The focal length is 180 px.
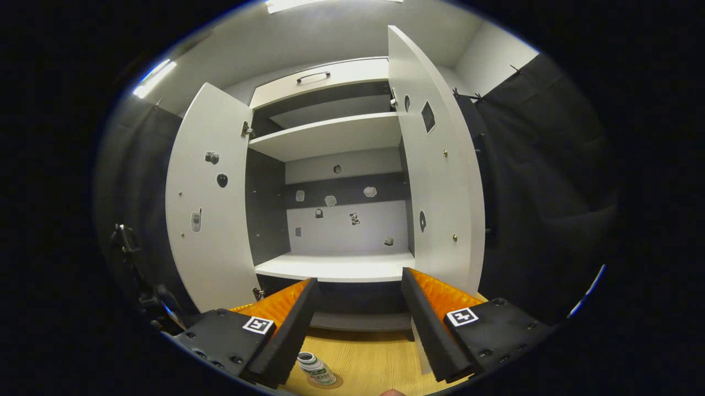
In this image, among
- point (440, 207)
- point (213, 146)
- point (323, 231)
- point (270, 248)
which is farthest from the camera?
point (323, 231)

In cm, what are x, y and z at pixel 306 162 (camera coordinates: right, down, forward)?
(-20.6, -19.9, 74.0)

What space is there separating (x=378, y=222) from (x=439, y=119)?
1.860ft

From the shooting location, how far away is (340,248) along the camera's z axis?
2.321 feet

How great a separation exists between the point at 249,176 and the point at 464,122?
1.899ft

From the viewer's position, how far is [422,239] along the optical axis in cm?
29.4

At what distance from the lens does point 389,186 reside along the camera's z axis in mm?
681

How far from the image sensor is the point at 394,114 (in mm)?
396

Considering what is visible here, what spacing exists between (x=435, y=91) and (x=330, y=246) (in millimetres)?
697

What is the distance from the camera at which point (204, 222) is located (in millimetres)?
299

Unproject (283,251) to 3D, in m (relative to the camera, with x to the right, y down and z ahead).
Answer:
(-0.294, 0.233, 0.675)

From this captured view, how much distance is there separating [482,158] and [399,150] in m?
0.559

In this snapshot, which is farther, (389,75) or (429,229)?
(389,75)

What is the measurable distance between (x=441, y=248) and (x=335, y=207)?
556 millimetres

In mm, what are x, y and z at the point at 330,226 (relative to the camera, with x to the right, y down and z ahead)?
(-96, 116, 717)

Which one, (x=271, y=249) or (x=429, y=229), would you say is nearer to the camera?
(x=429, y=229)

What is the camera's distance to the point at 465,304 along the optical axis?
73 mm

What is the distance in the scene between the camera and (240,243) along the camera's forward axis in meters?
0.428

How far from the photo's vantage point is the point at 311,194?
2.405 feet

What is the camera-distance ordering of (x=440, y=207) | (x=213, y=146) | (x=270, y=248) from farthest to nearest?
(x=270, y=248) → (x=213, y=146) → (x=440, y=207)

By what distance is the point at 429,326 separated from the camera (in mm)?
64

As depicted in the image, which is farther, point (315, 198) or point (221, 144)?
point (315, 198)

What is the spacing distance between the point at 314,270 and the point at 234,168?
411 mm
